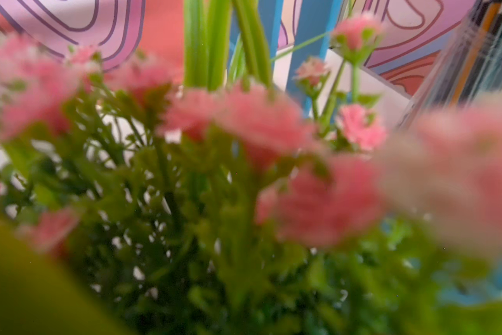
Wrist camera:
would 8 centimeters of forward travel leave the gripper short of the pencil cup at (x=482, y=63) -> Yes.
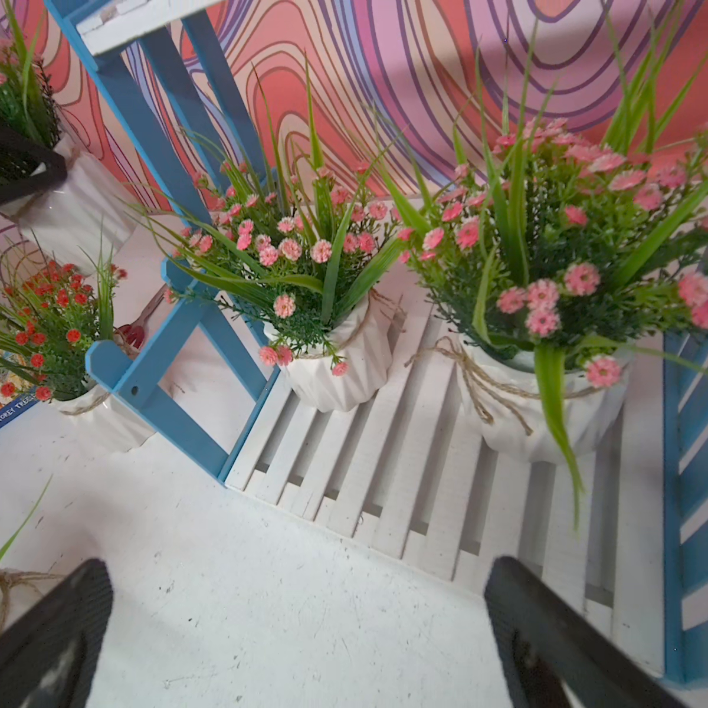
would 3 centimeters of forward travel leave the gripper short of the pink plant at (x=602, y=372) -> Yes.
